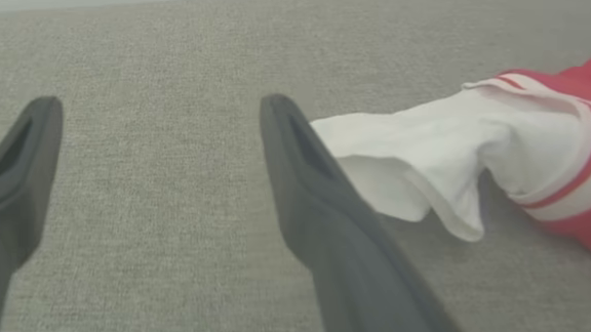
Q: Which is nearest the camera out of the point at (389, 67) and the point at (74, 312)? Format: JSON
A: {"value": "point at (74, 312)"}
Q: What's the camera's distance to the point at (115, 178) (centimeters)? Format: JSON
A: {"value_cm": 23.7}
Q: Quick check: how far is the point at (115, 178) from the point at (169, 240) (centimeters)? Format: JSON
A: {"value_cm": 4.7}
